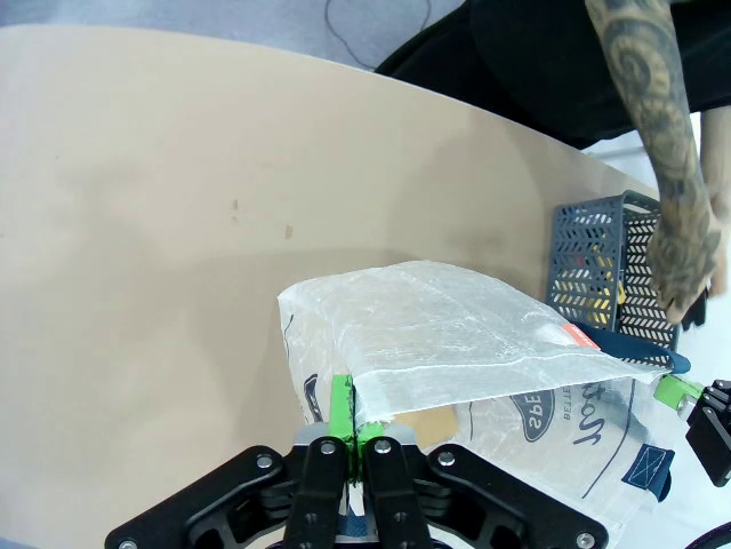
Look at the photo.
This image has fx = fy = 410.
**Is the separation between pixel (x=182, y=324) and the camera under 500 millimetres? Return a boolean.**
True

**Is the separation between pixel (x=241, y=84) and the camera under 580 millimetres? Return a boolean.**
True

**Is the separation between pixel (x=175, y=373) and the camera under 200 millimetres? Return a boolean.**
False

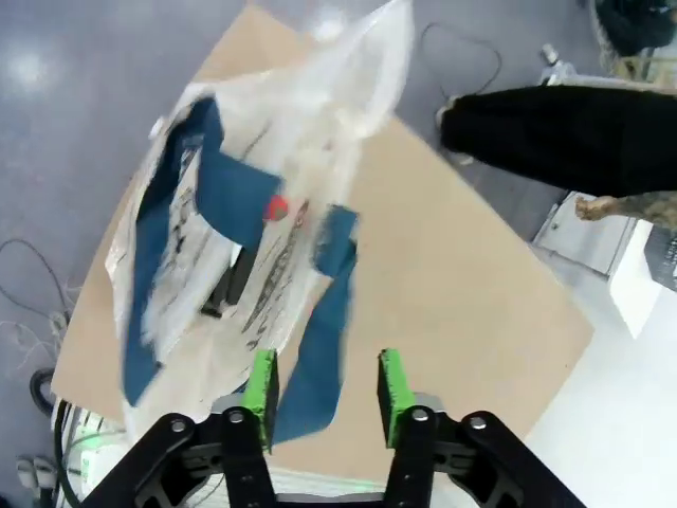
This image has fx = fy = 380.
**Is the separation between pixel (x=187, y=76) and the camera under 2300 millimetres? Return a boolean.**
True

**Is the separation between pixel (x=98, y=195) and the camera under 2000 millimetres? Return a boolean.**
True

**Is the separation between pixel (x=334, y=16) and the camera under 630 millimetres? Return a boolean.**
False

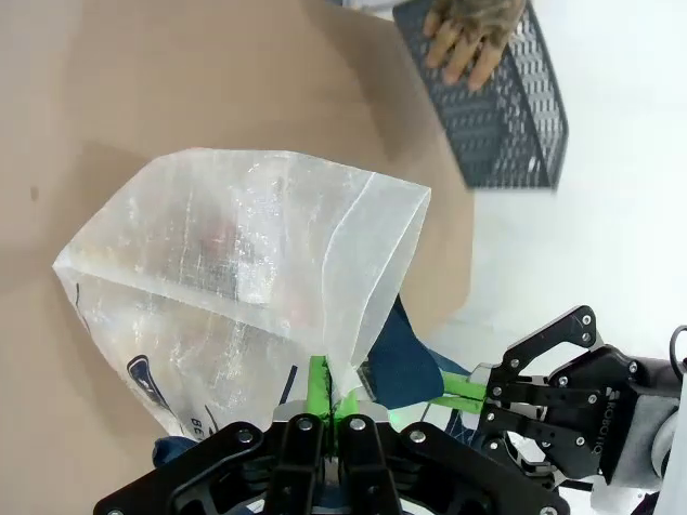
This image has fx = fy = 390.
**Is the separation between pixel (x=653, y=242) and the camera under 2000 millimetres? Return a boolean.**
True

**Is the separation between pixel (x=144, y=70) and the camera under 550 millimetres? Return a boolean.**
True

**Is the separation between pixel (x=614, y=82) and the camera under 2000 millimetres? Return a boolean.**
True

